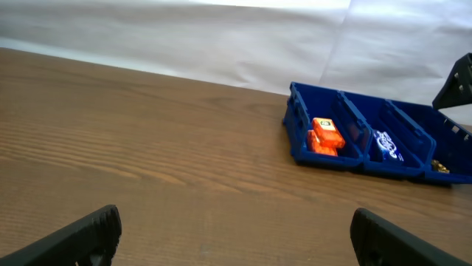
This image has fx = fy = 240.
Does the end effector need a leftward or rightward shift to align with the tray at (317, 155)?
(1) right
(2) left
1
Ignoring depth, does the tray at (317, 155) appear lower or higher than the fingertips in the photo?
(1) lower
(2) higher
2
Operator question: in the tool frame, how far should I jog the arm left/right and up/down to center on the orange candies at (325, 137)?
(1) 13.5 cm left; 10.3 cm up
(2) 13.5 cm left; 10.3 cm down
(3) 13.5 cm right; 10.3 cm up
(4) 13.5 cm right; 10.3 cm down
4
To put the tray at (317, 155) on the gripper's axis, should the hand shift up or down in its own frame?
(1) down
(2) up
1
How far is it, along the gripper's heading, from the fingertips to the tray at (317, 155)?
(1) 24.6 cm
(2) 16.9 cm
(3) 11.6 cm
1
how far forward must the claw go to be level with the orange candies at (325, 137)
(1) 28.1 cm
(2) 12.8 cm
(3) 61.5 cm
1
